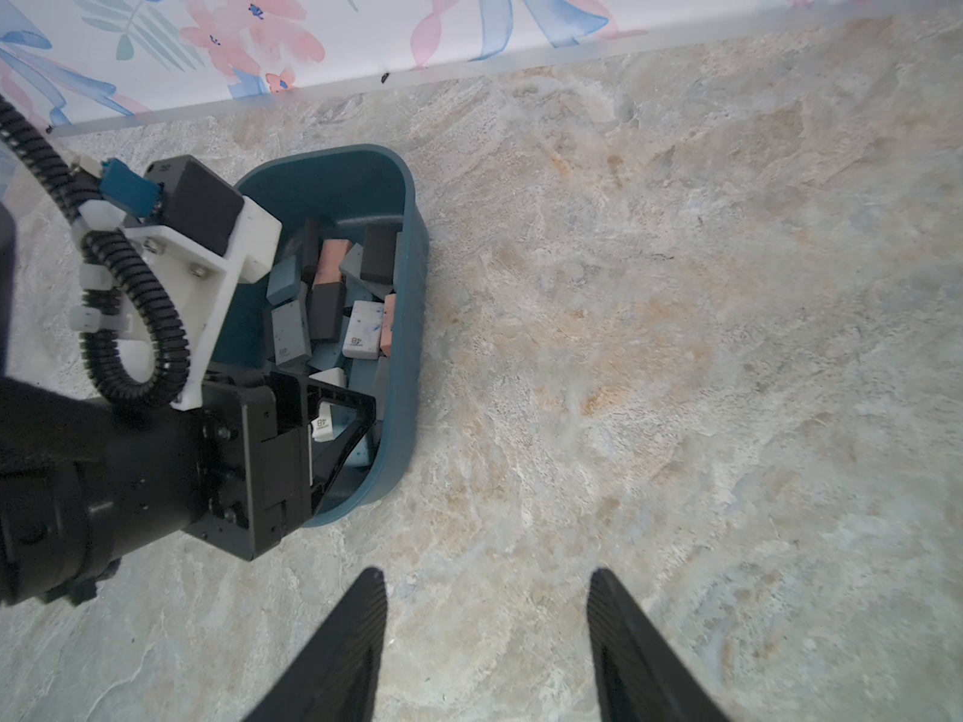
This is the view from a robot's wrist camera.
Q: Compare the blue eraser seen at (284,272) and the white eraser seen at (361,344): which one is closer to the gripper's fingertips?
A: white eraser
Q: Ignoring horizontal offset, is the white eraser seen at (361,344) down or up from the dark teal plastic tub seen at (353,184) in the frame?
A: down
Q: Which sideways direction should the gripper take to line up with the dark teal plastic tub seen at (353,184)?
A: left
